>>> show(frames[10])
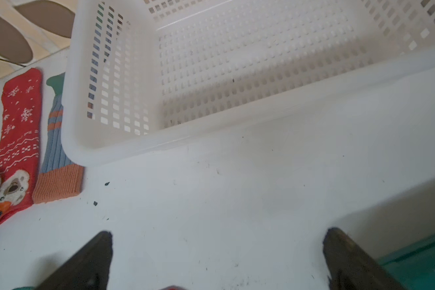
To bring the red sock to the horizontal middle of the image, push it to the right.
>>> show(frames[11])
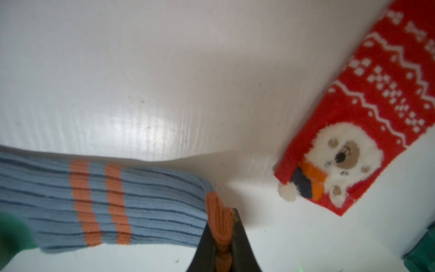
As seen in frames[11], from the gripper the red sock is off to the right.
